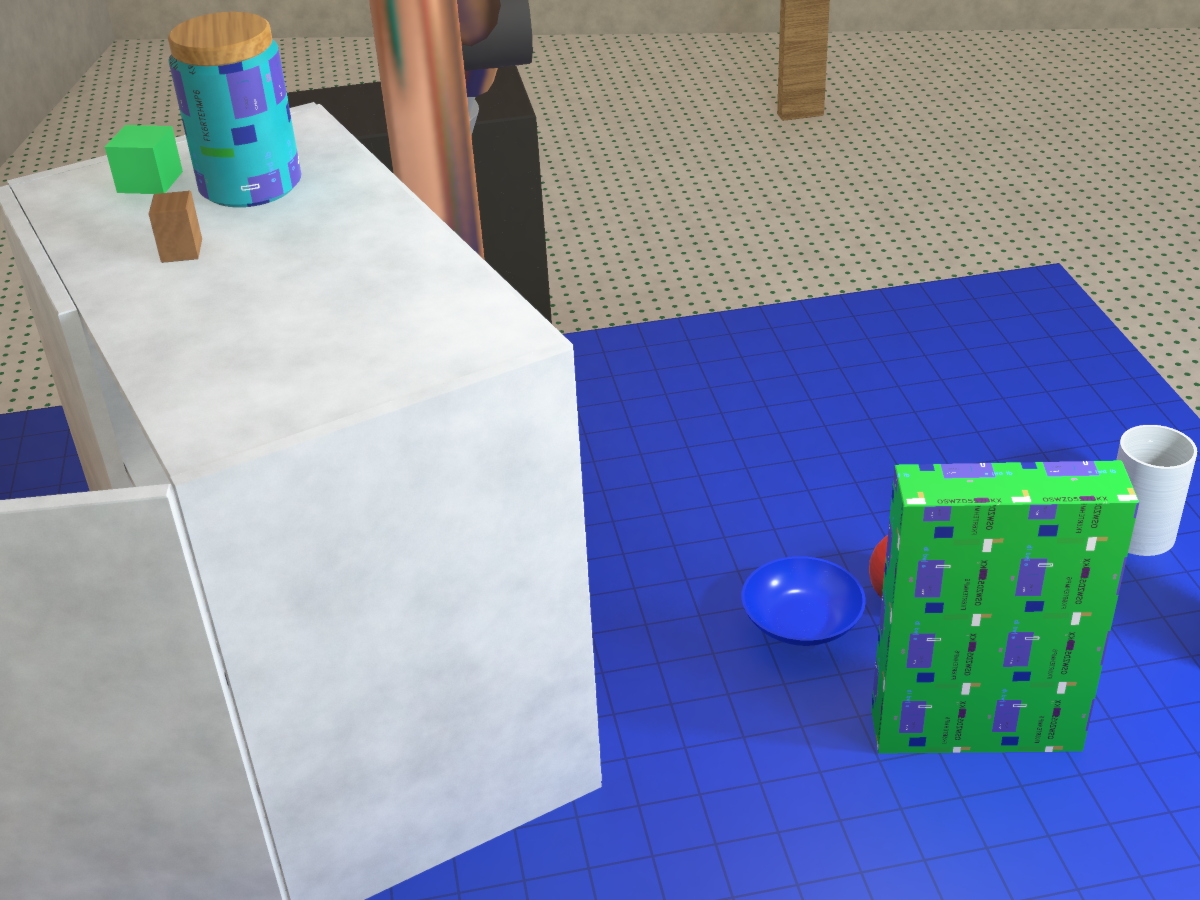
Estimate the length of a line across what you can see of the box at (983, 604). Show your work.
Physical span ≈ 18.6 cm
Edge pixels: (882, 595), (1112, 617)
Span in the image = √((1112 - 882)² + (617 - 595)²) = 231 px
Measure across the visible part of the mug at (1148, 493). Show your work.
Physical span ≈ 13.3 cm
Edge pixels: (1136, 554), (1163, 426)
Span in the image = √((1163 - 1136)² + (554 - 426)²) = 131 px
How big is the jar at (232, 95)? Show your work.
Physical span ≈ 15.4 cm
Edge pixels: (214, 13), (258, 205)
Span in the image = √((258 - 214)² + (205 - 13)²) = 197 px
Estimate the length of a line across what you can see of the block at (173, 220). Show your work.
Physical span ≈ 5.2 cm
Edge pixels: (167, 193), (183, 260)
Span in the image = √((183 - 167)² + (260 - 193)²) = 69 px
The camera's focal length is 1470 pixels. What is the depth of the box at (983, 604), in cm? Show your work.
Distance = focal length × physical span / span in the image = 1470 × 18.6 / 231 = 118.4 cm
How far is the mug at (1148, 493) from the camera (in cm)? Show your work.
Distance = focal length × physical span / span in the image = 1470 × 13.3 / 131 = 149.2 cm
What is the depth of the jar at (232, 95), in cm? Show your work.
Distance = focal length × physical span / span in the image = 1470 × 15.4 / 197 = 114.9 cm
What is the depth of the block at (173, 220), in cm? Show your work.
Distance = focal length × physical span / span in the image = 1470 × 5.2 / 69 = 110.8 cm
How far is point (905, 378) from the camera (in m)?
1.777
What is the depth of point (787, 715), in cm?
135.4
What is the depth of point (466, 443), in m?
1.016
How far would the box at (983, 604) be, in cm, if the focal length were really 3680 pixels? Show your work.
Distance = focal length × physical span / span in the image = 3680 × 18.6 / 231 = 296.3 cm
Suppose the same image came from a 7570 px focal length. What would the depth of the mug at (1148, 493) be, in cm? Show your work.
Distance = focal length × physical span / span in the image = 7570 × 13.3 / 131 = 768.6 cm
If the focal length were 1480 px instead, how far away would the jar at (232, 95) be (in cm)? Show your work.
Distance = focal length × physical span / span in the image = 1480 × 15.4 / 197 = 115.7 cm
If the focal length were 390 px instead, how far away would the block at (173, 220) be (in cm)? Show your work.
Distance = focal length × physical span / span in the image = 390 × 5.2 / 69 = 29.4 cm
